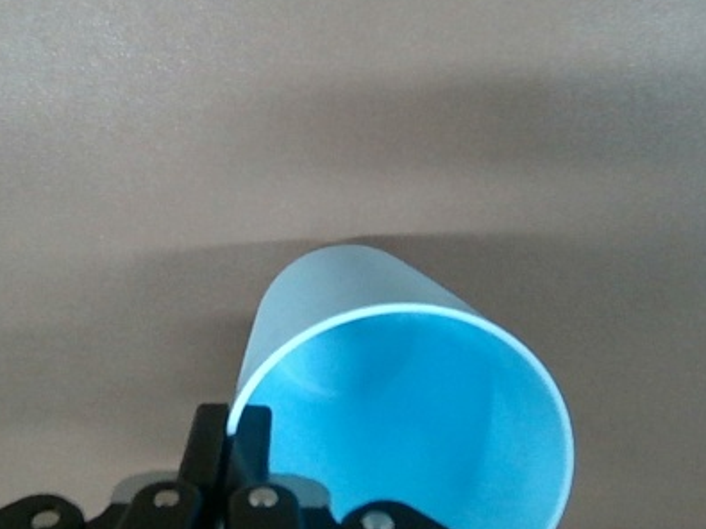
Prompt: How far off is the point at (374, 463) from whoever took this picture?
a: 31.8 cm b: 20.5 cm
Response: b

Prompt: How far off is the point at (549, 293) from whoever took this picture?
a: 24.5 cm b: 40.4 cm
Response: a

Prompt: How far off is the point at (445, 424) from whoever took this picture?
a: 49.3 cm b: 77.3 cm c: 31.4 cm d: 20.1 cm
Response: d

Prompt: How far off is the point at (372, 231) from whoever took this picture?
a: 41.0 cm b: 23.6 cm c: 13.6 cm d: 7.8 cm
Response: b

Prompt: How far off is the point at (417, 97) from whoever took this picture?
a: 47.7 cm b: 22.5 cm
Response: b

